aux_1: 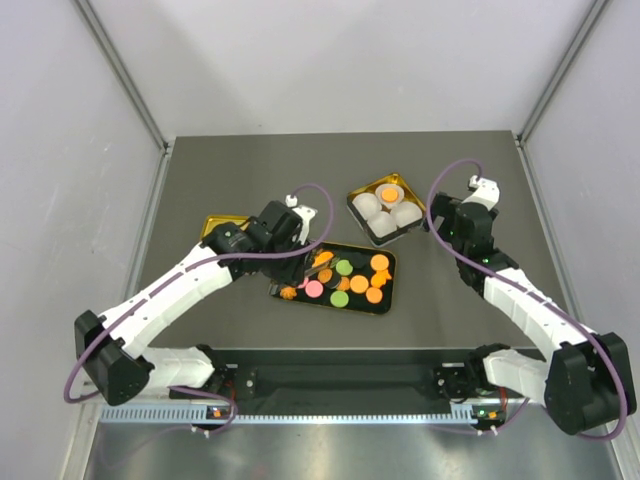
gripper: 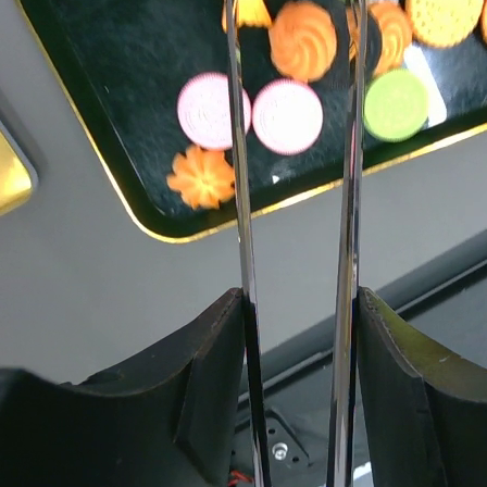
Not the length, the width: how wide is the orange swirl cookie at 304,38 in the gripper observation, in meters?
0.039 meters
